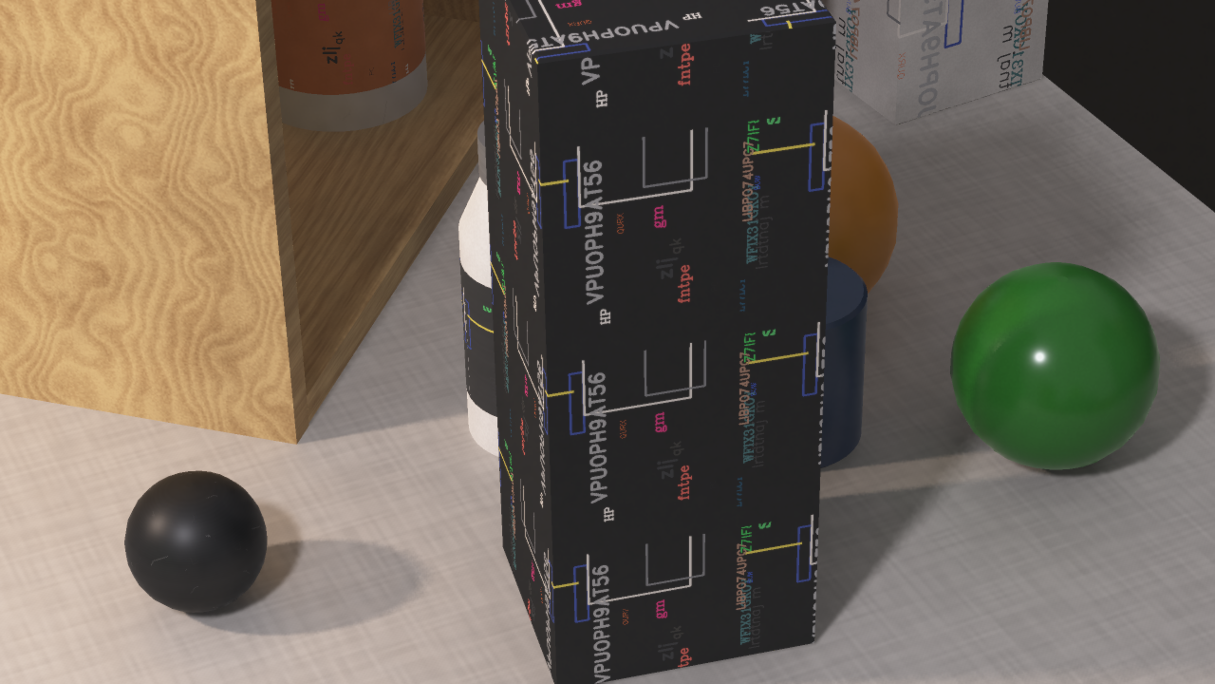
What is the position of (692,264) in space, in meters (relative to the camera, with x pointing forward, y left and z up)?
(0.716, -0.021, 0.019)

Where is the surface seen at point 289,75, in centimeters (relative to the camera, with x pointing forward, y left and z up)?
(100.6, 11.1, 9.3)

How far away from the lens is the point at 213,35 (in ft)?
2.636

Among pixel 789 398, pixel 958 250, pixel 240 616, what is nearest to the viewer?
pixel 789 398

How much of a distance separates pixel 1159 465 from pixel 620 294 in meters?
0.227

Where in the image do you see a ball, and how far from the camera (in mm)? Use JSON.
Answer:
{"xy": [196, 541], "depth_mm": 788}

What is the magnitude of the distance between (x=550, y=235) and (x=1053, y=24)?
1012 mm

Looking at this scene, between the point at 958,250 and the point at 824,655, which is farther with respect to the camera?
the point at 958,250

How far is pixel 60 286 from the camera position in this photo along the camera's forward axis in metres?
0.871

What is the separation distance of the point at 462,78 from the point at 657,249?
34.9 centimetres

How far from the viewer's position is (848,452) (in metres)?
0.868

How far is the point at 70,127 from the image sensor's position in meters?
0.836

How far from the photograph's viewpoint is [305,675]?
790 mm

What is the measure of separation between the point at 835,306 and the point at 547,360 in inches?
5.84

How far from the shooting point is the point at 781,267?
72.3 centimetres

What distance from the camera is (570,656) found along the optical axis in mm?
777

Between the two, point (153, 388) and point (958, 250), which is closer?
point (153, 388)

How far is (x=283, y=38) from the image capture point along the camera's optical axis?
999 millimetres
